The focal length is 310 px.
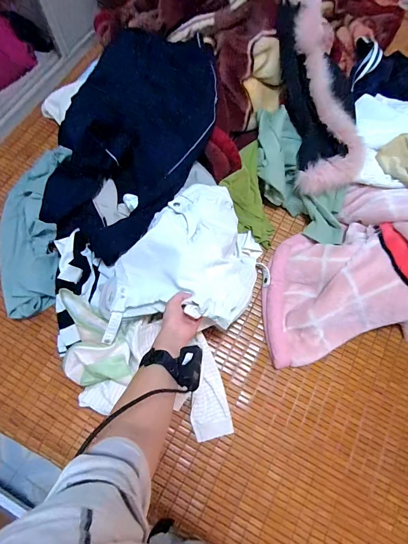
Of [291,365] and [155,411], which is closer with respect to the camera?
[155,411]

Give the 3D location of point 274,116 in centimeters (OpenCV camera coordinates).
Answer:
(19.5, -43.0, 86.5)

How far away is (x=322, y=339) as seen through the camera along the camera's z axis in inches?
31.00

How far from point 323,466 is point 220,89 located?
99.0 cm

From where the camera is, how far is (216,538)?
660 mm

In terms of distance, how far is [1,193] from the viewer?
37.12 inches

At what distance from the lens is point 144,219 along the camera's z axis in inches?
30.36

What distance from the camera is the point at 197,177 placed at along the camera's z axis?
0.817 meters

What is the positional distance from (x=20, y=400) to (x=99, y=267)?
359 millimetres

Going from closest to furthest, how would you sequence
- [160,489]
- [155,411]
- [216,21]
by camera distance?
[155,411] < [160,489] < [216,21]

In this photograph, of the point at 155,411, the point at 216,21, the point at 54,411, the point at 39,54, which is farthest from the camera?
the point at 39,54

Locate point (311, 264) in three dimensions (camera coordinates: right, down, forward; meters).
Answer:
(0.275, -0.020, 0.801)

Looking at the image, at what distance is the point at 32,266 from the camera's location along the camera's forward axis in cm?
80.3

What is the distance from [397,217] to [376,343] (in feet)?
1.066

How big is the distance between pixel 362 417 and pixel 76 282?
779 millimetres

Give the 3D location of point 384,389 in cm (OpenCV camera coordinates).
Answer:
(45.7, 29.8, 79.2)

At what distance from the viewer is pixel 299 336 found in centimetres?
78.5

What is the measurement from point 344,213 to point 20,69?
1856 mm

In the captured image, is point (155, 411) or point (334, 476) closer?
point (155, 411)

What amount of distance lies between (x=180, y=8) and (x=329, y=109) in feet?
1.714

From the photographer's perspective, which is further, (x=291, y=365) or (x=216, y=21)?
(x=216, y=21)

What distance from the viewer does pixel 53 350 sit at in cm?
77.8

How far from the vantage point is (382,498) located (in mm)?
706
